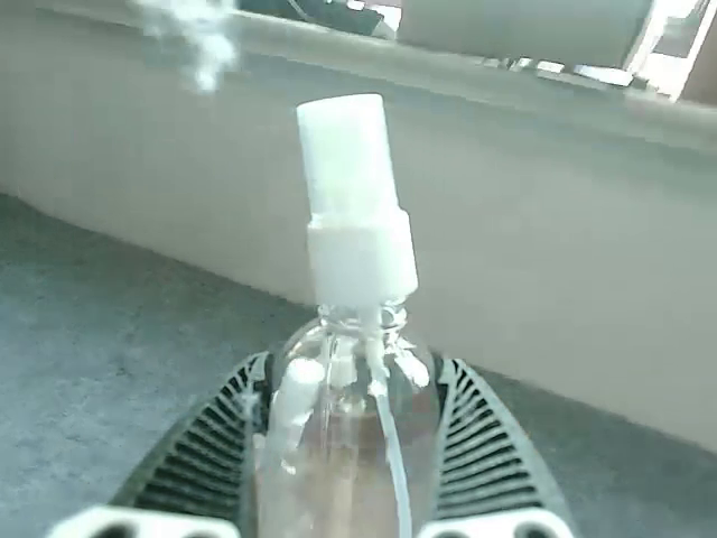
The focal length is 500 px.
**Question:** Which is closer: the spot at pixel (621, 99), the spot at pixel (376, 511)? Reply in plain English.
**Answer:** Between the spot at pixel (376, 511) and the spot at pixel (621, 99), the nearer to the camera turns out to be the spot at pixel (376, 511).

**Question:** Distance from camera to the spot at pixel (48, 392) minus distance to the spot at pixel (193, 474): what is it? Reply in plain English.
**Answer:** Subtracting the depth of the spot at pixel (193, 474) from that of the spot at pixel (48, 392) gives 28.3 centimeters.

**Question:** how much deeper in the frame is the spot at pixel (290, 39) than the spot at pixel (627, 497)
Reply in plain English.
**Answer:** The distance from the camera to the spot at pixel (290, 39) exceeds that to the spot at pixel (627, 497) by 7.4 centimeters.

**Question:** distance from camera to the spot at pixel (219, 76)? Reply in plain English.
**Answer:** Along the camera's viewing axis, the spot at pixel (219, 76) is 51.3 centimeters out.

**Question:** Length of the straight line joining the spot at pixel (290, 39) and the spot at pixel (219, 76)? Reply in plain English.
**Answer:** In the real scene, the spot at pixel (290, 39) and the spot at pixel (219, 76) are separated by 10.2 centimeters, point to point.

